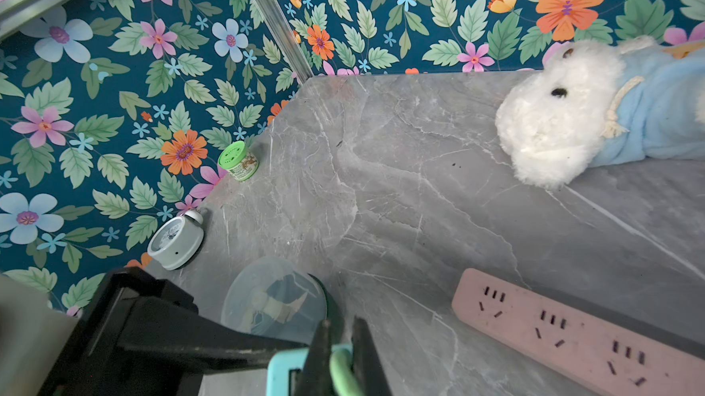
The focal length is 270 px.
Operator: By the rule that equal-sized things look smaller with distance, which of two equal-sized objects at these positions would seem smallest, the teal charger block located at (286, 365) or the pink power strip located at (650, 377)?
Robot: the pink power strip
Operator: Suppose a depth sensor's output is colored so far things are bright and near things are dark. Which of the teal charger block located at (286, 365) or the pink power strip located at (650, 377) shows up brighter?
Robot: the pink power strip
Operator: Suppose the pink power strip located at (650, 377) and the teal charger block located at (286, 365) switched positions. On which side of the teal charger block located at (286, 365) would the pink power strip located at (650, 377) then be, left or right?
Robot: left
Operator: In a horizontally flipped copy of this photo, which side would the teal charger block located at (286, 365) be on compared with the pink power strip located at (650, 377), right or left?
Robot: right
